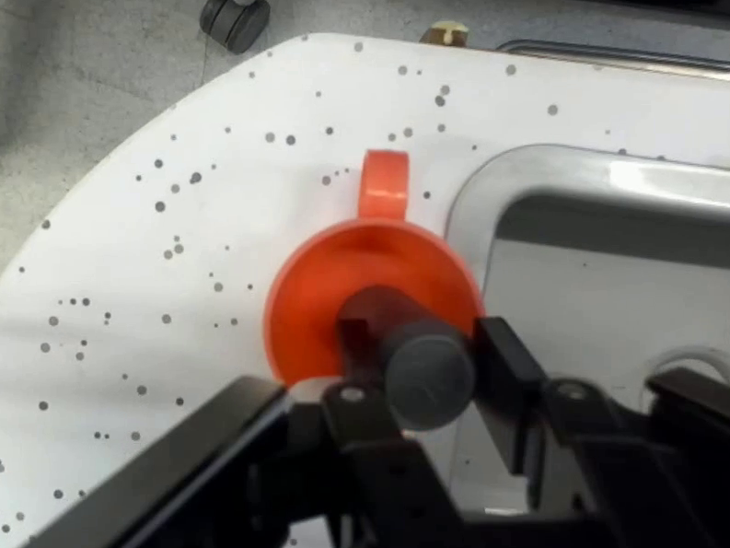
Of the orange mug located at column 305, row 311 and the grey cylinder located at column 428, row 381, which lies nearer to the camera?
grey cylinder

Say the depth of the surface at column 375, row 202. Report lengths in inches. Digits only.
7

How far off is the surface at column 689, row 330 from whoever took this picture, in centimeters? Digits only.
29

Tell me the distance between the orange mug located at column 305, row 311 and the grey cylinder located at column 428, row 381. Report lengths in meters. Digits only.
0.04

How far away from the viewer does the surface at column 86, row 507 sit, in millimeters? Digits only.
91

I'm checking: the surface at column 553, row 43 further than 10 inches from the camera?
Yes.

